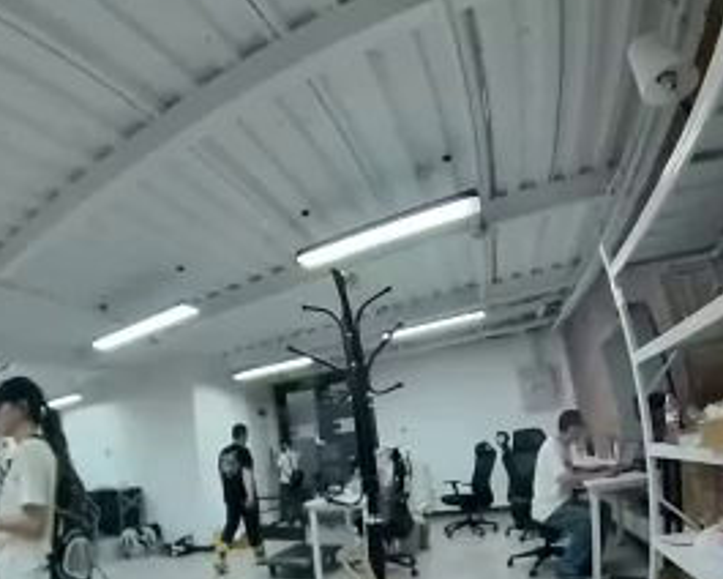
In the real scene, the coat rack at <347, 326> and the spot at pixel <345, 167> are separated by 6 feet, point to point.
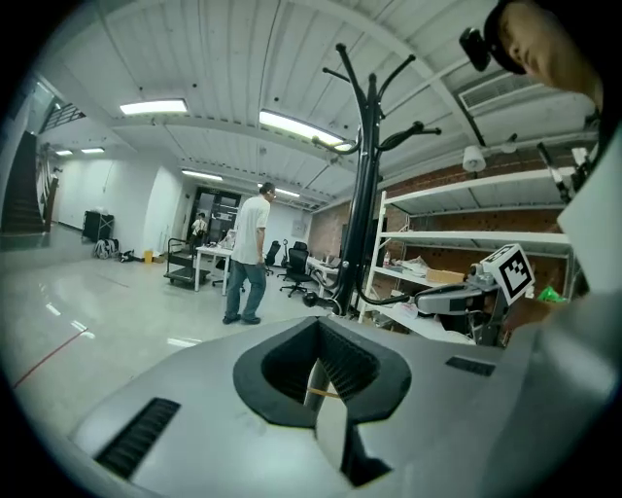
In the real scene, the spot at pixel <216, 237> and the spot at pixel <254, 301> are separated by 6 feet, point to point.
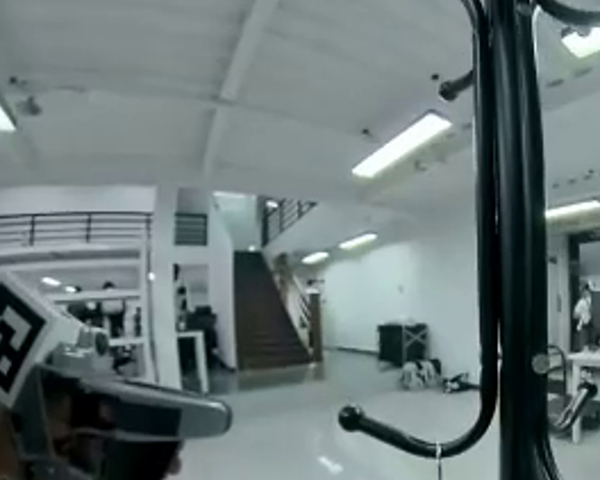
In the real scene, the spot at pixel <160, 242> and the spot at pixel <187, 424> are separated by 13 feet, point to point.
